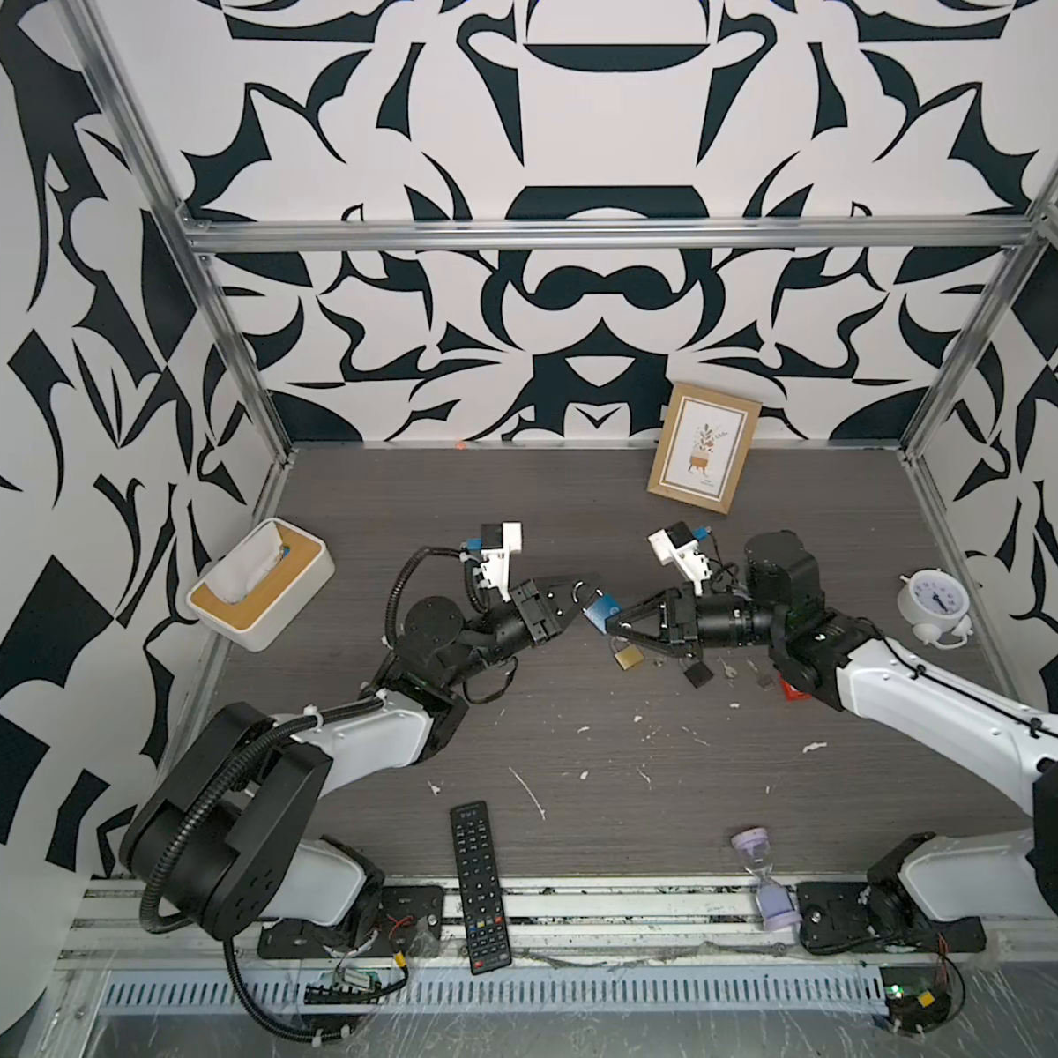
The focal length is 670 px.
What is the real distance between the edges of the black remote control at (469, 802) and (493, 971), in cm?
17.5
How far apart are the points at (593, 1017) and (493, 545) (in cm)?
50.7
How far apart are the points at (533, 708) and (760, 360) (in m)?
0.705
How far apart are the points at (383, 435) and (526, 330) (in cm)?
36.2
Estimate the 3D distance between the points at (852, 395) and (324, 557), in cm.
94.7
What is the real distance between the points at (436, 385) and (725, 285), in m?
0.514
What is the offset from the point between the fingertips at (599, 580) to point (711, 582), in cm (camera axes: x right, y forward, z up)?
12.3, -1.4, -0.1
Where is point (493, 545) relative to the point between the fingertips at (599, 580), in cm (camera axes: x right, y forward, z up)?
-12.0, -1.4, 4.1
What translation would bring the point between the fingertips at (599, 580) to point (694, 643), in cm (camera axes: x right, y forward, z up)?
9.3, -7.6, -5.7
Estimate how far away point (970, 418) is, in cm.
113.0
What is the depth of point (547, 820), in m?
0.833
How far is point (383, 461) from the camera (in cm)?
123.4
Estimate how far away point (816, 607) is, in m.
0.659
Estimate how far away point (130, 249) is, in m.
0.889
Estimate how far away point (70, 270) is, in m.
0.763
